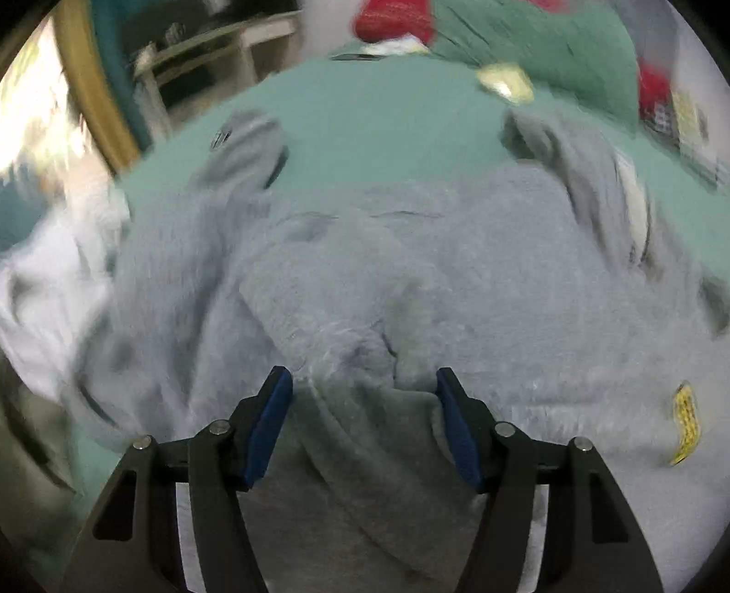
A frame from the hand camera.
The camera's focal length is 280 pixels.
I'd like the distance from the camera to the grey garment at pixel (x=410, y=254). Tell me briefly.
I'd say 13.4 centimeters.
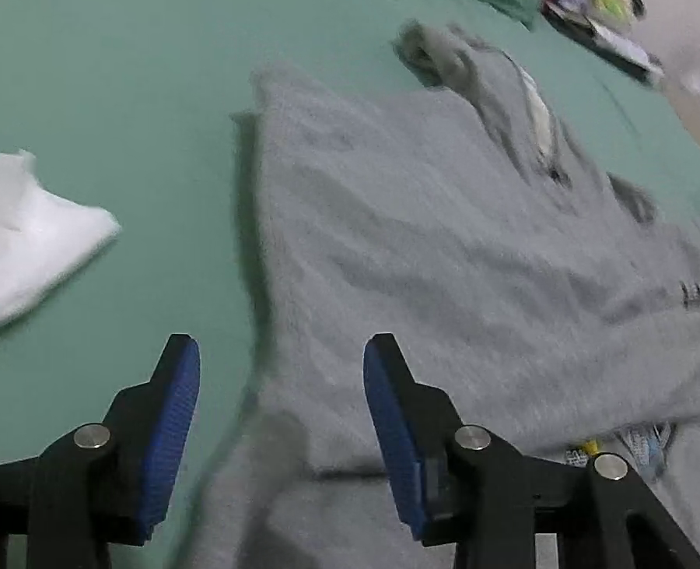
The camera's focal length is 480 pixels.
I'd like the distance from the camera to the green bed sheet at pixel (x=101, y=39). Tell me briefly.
I'd say 27.9 centimeters.
